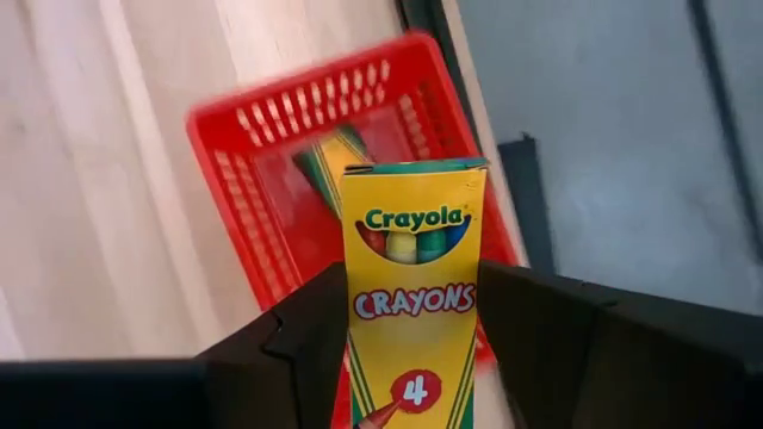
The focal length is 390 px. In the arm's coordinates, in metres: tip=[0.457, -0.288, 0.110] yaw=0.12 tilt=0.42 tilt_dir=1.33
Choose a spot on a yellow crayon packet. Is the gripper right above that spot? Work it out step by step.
Yellow crayon packet: at (414, 286)
Going straight down, the gripper lands at: (419, 279)
Error right in the image ~ -0.003 m
Error up in the image ~ -0.001 m
Image right, in the arm's axes = (cos(yaw), sin(yaw)) = (cos(0.12), sin(0.12)) = (0.993, 0.120)
Image up, in the arm's axes = (-sin(yaw), cos(yaw)) = (-0.120, 0.993)
Move = error right * image right + error up * image up = -0.003 * (0.993, 0.120) + (-0.001) * (-0.120, 0.993) = (-0.003, -0.001) m
Target = tip + move = (0.457, -0.288) + (-0.003, -0.001) = (0.454, -0.289) m
Distance to move = sqrt((-0.003)**2 + (-0.001)**2) = 0.003 m
Lined up (within 0.02 m)? 0.003 < 0.02, so yes
